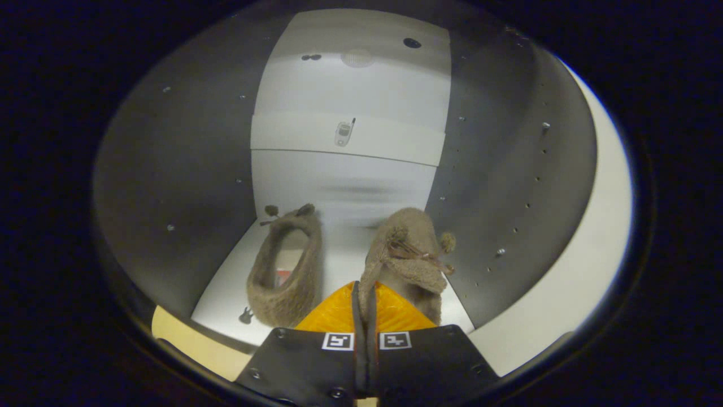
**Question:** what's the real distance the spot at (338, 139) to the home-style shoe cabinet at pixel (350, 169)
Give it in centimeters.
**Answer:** Roughly 6.2 cm.

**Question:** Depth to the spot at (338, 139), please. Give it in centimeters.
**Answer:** Roughly 27.7 cm.

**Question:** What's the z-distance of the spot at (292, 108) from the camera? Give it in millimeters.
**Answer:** Roughly 240 mm.

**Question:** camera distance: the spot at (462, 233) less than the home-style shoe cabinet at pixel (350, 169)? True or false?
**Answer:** True.

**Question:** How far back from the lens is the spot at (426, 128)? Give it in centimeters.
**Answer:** Roughly 28.1 cm.

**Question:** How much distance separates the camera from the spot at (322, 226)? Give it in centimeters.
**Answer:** Roughly 34.2 cm.

